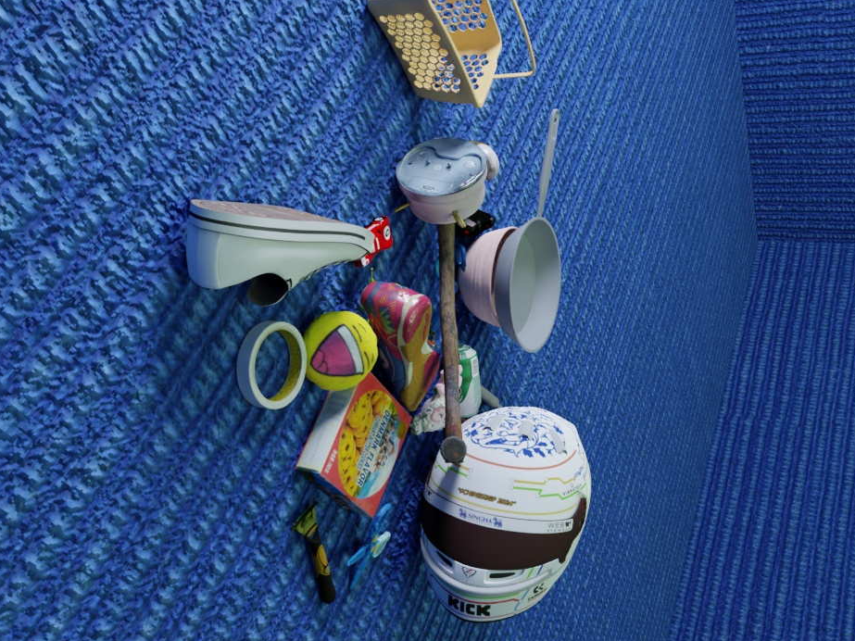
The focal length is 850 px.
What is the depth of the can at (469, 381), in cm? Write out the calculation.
Edges: (468, 345), (469, 417)
True size across the view ≈ 10.7 cm
Size in the image = √((469 − 468)² + (417 − 345)²) = 72 px
Distance = focal length × true size ÷ size in the image = 850 × 10.7 ÷ 72 = 126.3 cm
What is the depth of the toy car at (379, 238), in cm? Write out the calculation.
Edges: (382, 215), (364, 267)
True size across the view ≈ 6.7 cm
Size in the image = √((382 − 364)² + (267 − 215)²) = 55 px
Distance = focal length × true size ÷ size in the image = 850 × 6.7 ÷ 55 = 103.5 cm
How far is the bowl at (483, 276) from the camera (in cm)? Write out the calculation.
Edges: (510, 226), (494, 325)
True size across the view ≈ 15.2 cm
Size in the image = √((510 − 494)² + (325 − 226)²) = 100 px
Distance = focal length × true size ÷ size in the image = 850 × 15.2 ÷ 100 = 129.2 cm
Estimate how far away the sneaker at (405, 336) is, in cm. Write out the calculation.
Edges: (384, 281), (415, 411)
True size across the view ≈ 17.0 cm
Size in the image = √((415 − 384)² + (411 − 281)²) = 134 px
Distance = focal length × true size ÷ size in the image = 850 × 17.0 ÷ 134 = 107.8 cm
